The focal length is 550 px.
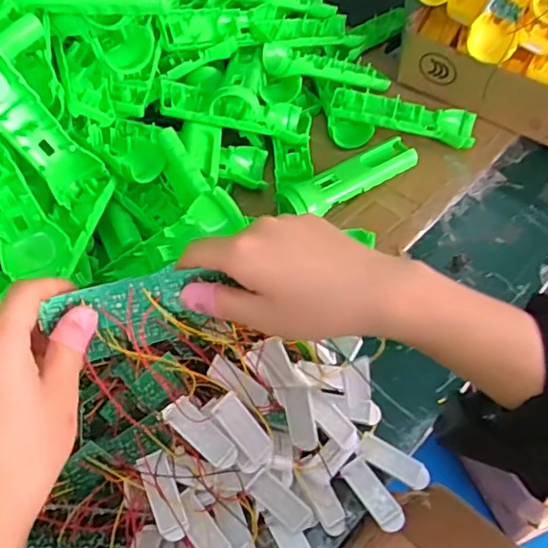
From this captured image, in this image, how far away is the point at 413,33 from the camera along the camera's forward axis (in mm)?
641

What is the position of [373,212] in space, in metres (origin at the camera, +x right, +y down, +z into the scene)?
(0.106, -0.065, 0.582)

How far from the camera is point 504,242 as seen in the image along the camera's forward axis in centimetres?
55.7

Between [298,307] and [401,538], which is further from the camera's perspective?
[401,538]

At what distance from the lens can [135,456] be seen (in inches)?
15.06

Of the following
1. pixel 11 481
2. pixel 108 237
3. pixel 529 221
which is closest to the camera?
pixel 11 481

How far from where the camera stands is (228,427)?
1.247ft

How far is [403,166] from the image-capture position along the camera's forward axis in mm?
598

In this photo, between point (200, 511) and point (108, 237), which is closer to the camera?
point (200, 511)

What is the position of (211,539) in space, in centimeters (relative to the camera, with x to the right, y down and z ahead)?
(-4.3, 18.5, 38.2)

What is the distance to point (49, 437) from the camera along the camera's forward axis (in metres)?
0.266

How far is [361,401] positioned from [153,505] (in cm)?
18.2

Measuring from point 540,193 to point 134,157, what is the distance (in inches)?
17.21

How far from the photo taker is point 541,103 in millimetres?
590

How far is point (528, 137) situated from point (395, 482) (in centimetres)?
42.8

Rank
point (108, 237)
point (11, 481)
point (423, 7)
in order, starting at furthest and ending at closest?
1. point (423, 7)
2. point (108, 237)
3. point (11, 481)

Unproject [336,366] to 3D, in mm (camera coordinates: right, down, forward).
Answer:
(53, 78, 464)

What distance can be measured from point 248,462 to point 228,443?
0.068 ft

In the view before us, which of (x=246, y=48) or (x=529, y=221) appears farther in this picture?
(x=246, y=48)

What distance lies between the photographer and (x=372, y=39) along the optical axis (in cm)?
74.4

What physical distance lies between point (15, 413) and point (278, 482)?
205mm

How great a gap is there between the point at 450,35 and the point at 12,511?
647 millimetres

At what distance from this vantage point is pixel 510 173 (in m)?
0.615
